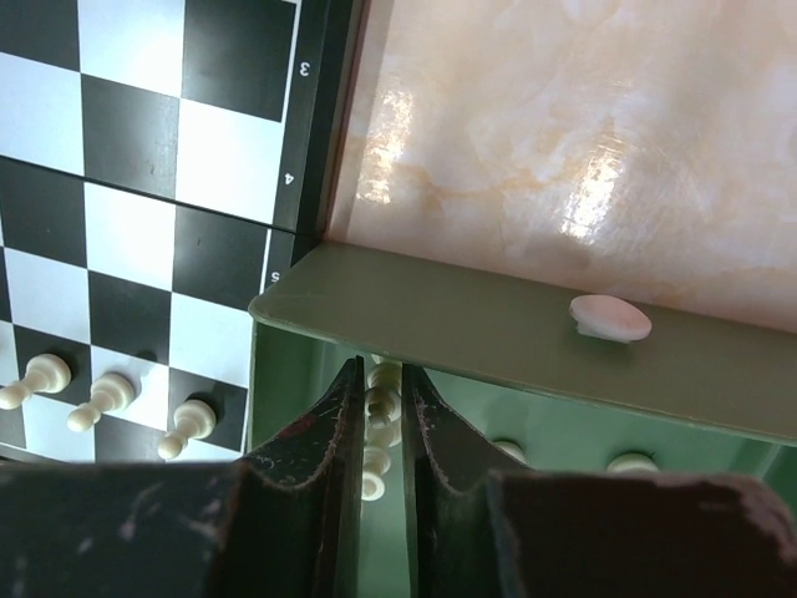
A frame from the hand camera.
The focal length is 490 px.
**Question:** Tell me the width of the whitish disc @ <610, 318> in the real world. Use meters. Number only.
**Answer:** 0.012

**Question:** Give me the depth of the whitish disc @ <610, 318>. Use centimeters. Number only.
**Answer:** 12.8

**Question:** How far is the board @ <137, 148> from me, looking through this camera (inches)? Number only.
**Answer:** 6.0

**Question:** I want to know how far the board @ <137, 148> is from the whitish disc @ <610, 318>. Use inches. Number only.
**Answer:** 5.9

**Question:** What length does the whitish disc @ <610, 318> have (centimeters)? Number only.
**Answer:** 2.1

